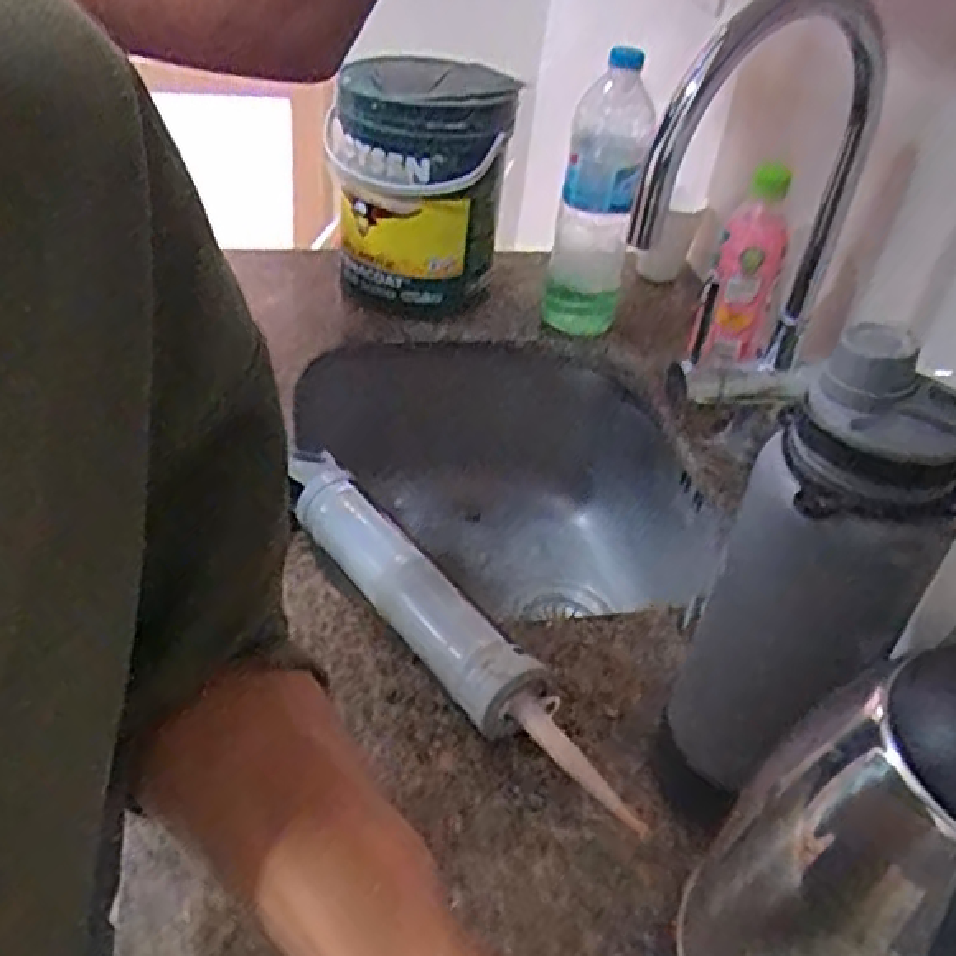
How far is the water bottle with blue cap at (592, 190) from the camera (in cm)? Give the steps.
Opposite edges: (630, 45), (568, 335)
Physical size: about 29.7 cm
Size in the image = sqrt((630 - 568)^2 + (335 - 45)^2) = 297 px
Focal length: about 940 px
Depth = focal length * physical size / size in the image = 940 * 29.7 / 297 = 94.0 cm
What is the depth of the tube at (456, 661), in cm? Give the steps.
Opposite edges: (289, 475), (647, 835)
Physical size: about 33.0 cm
Size in the image = sqrt((647 - 289)^2 + (835 - 475)^2) = 508 px
Depth = focal length * physical size / size in the image = 940 * 33.0 / 508 = 61.1 cm
